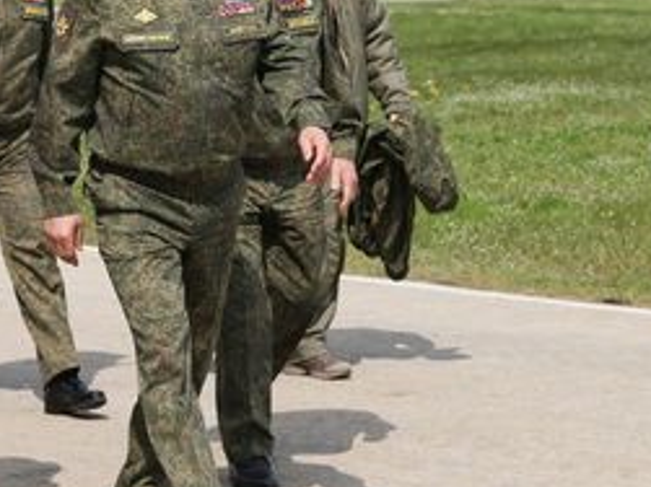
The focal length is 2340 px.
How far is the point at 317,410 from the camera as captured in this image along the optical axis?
27.6ft

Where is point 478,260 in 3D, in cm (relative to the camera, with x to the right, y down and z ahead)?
(82, 9, 1265)

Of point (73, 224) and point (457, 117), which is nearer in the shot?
point (73, 224)

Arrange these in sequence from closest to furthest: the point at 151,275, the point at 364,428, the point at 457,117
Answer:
the point at 151,275 < the point at 364,428 < the point at 457,117

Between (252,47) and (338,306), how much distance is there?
14.8ft

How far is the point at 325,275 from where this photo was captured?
24.4ft

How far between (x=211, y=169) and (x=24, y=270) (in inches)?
98.3

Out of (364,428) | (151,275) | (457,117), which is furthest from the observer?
(457,117)

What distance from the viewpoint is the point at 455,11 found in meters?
45.6

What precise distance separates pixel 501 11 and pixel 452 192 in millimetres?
36236

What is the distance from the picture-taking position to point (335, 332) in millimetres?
10170

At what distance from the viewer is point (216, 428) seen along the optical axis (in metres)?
8.09

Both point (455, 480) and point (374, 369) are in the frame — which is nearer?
point (455, 480)

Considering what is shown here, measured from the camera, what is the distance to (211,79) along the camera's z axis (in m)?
6.33

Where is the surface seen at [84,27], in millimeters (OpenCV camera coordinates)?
(-655, -589, 6327)

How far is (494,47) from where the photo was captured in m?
33.9

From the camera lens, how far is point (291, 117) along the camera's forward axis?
6.53 meters

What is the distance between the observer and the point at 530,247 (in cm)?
1318

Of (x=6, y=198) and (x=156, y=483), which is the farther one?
(x=6, y=198)

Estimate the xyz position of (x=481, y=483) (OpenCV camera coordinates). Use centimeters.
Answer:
(47, 72, 717)

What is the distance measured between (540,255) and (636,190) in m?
3.17

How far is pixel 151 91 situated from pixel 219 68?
0.20 m

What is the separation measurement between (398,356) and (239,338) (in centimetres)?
256
